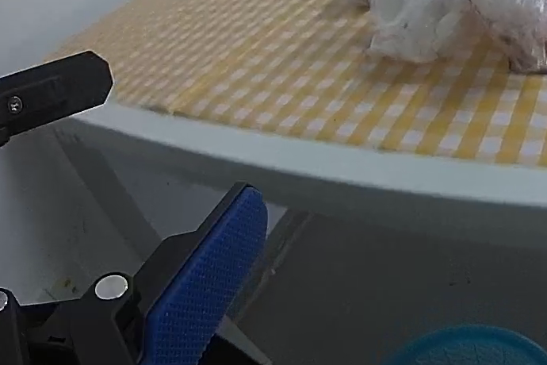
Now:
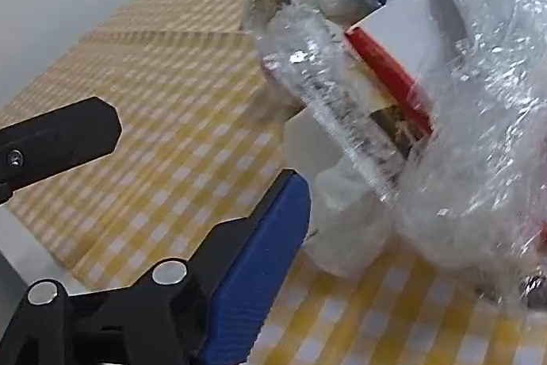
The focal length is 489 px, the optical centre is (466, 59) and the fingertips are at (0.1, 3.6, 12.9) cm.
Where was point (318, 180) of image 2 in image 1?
out of view
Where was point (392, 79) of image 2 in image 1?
out of view
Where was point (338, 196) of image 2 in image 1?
out of view
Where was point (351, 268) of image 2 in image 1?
[427, 54]
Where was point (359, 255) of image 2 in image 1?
[434, 43]
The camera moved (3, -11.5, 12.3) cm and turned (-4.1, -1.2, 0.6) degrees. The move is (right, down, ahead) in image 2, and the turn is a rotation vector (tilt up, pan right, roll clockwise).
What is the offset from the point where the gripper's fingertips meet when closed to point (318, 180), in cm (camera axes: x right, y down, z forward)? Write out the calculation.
Match in image 1: out of view, so can't triangulate
Depth by eye ≈ 19.3 cm
Right of the camera ≈ -6.2 cm
Down from the camera ≈ 5.0 cm
From the fingertips = (right, down, depth) - fingertips = (-6.2, 5.0, 19.3) - (0.1, 3.6, 12.9) = (-6.3, 1.4, 6.4) cm
Would closing now pinch that exact spot? no
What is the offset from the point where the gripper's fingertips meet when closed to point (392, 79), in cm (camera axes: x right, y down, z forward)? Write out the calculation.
Match in image 1: out of view, so can't triangulate
Depth by eye ≈ 21.6 cm
Right of the camera = (x - centre x) * depth / focal length = (392 - 466) * 21.6 / 489 = -3.3 cm
Down from the camera = (y - centre y) * depth / focal length = (79 - 59) * 21.6 / 489 = 0.9 cm
From the fingertips = (right, down, depth) - fingertips = (-3.3, 0.9, 21.6) - (0.1, 3.6, 12.9) = (-3.4, -2.7, 8.7) cm
Would closing now pinch that exact spot? no
